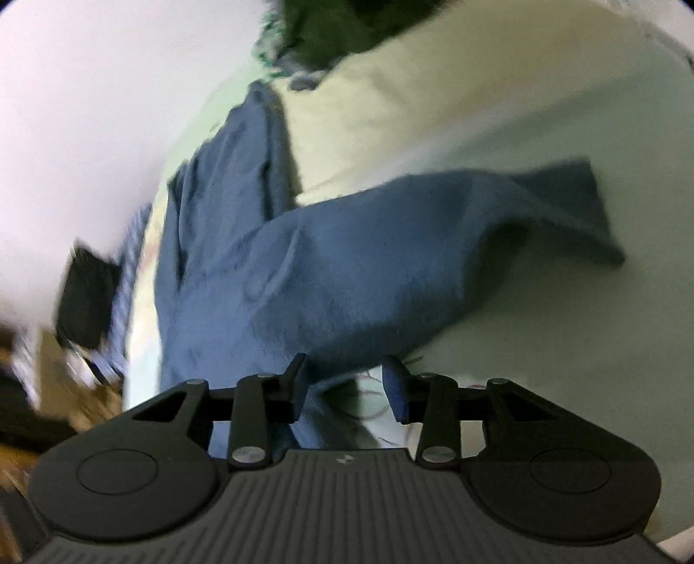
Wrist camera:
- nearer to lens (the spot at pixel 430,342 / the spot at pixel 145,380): The spot at pixel 430,342
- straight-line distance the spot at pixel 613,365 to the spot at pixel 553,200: 8.4 cm
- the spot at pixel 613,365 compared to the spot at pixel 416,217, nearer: The spot at pixel 613,365
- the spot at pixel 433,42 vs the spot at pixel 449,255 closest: The spot at pixel 449,255
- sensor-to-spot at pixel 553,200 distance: 13.4 cm
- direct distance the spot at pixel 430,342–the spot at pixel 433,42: 25.8 cm
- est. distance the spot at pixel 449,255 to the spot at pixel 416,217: 2.5 cm
